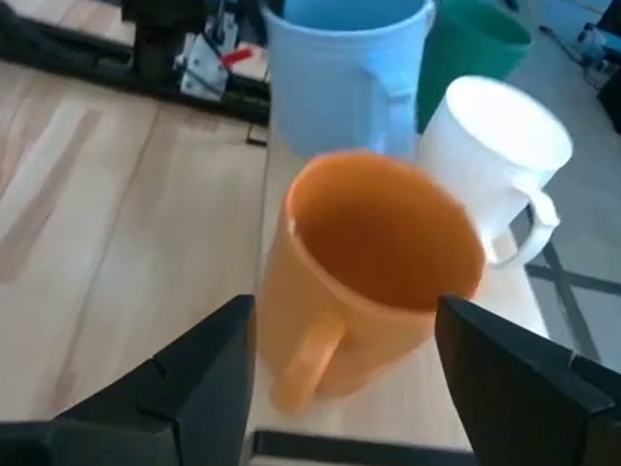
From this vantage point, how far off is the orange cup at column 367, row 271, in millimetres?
250 mm
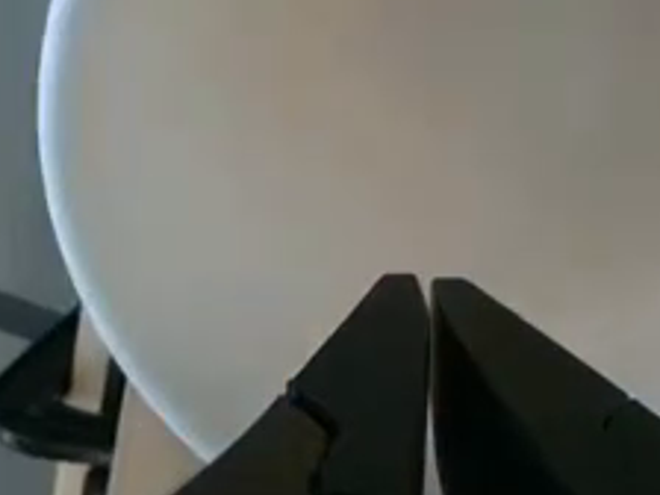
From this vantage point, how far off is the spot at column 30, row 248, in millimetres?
1459 mm
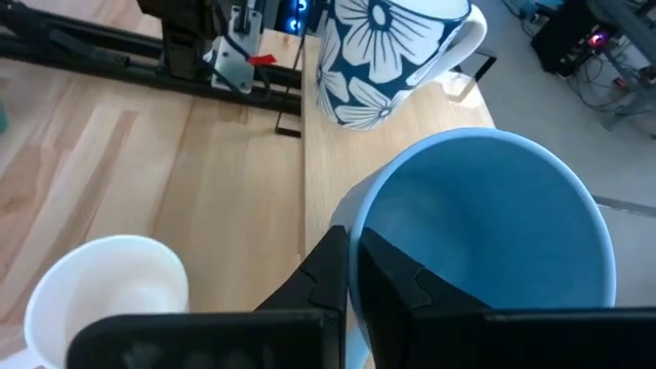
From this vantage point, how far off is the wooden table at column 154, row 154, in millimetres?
369 mm
